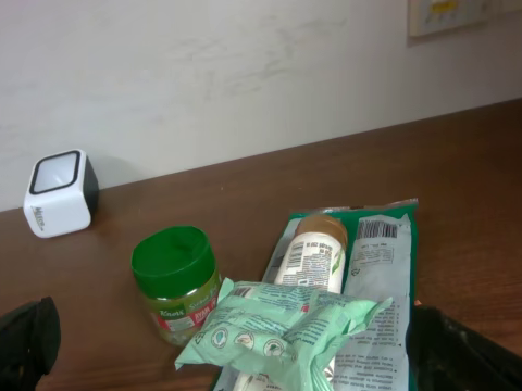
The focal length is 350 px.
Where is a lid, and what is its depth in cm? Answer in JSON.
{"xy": [173, 259], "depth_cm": 27.3}
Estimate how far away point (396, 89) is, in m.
0.587
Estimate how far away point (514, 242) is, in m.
0.326
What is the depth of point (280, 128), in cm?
61.1
